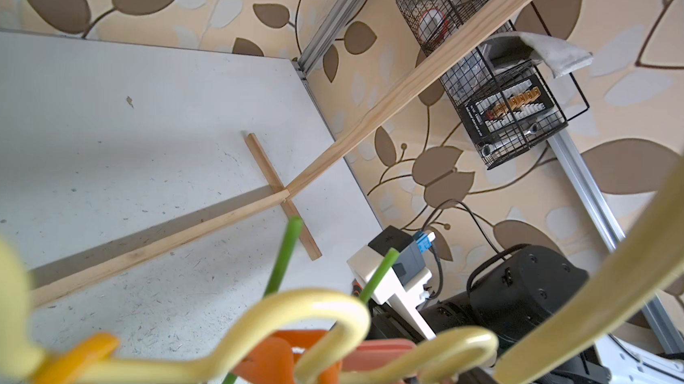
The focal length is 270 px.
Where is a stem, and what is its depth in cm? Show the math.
Position in the image: (108, 11)
Endpoints: (80, 37), (113, 7)
Span in the image = sqrt((113 - 80)**2 + (37 - 7)**2) = 45 px
Physical span ~ 7.1 cm
Distance = focal length * physical span / span in the image = 270 * 7.1 / 45 = 42.6 cm
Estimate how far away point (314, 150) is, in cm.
68.2
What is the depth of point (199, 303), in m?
0.398
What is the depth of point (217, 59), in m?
0.586
